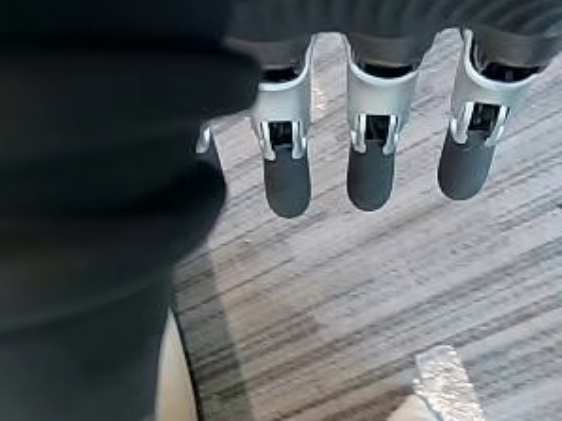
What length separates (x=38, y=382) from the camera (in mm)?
54

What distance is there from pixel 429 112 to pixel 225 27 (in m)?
0.64

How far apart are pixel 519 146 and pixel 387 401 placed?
310 millimetres

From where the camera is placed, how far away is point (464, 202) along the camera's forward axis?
61.4 cm

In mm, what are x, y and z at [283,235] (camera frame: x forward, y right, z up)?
(709, 5, -31)

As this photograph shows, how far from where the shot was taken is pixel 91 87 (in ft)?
0.16

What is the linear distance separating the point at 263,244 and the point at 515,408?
1.145 ft

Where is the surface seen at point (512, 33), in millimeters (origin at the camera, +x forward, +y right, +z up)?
(95, 39, 30)

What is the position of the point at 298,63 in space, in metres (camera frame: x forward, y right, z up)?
(0.127, 0.004, 0.032)

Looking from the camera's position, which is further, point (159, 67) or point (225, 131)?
point (225, 131)

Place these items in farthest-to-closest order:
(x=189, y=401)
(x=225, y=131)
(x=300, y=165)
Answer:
(x=225, y=131) > (x=189, y=401) > (x=300, y=165)

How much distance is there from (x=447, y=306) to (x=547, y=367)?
115 mm

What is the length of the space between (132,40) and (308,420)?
628mm

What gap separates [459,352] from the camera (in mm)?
571

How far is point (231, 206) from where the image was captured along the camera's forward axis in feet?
2.49

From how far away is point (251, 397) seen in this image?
26.16 inches

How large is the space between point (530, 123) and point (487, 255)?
153 millimetres

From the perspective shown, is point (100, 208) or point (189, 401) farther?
point (189, 401)

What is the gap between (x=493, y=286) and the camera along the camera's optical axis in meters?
0.57

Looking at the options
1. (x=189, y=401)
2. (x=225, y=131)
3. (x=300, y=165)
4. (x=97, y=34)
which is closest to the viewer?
(x=97, y=34)

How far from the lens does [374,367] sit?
0.61 meters

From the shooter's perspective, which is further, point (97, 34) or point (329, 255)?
point (329, 255)

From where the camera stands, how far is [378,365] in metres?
0.61
